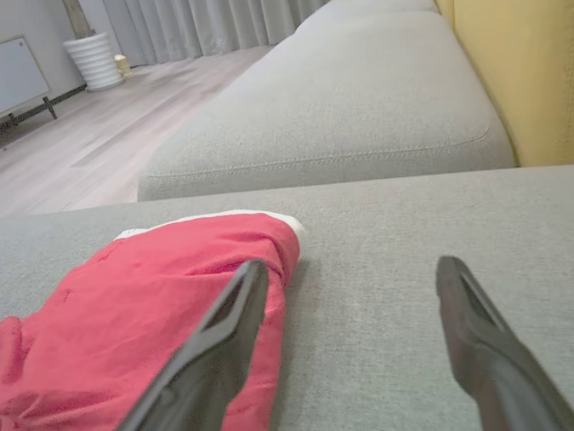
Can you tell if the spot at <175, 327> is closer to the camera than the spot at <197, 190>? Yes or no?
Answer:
yes
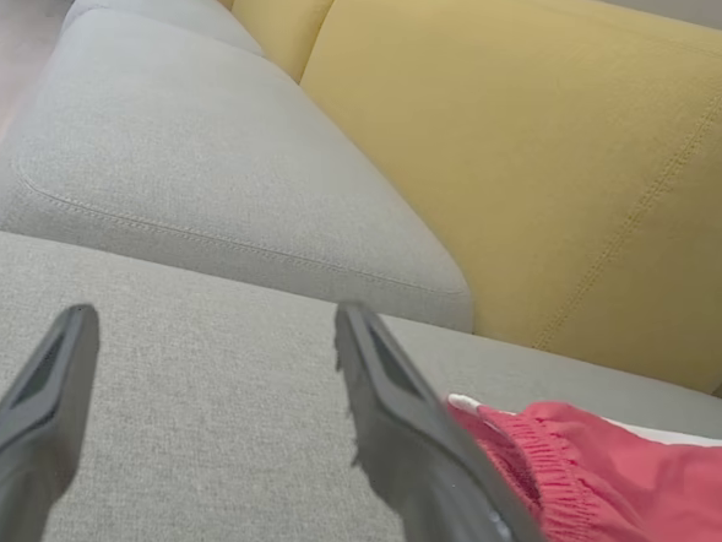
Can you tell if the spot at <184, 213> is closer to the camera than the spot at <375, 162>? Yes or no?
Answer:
yes
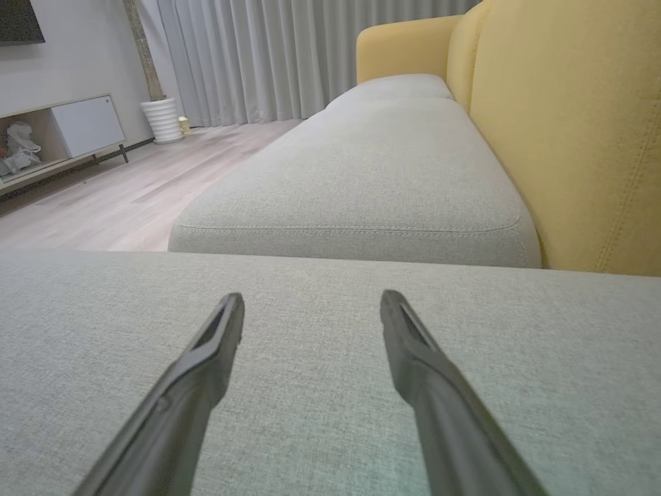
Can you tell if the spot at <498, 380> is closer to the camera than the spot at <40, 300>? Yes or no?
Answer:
yes
